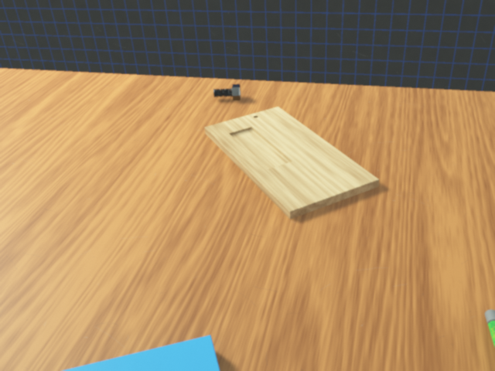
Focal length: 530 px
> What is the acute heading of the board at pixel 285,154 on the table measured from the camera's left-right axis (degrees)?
63 deg
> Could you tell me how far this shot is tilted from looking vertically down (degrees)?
56 deg
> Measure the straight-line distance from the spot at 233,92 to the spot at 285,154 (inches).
6.7 inches
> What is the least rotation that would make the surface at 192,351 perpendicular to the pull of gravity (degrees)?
0 deg
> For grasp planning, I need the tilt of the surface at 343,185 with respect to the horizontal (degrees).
0 deg
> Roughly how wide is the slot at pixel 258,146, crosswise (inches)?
1.2 inches
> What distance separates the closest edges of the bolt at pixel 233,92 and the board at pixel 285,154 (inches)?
2.2 inches
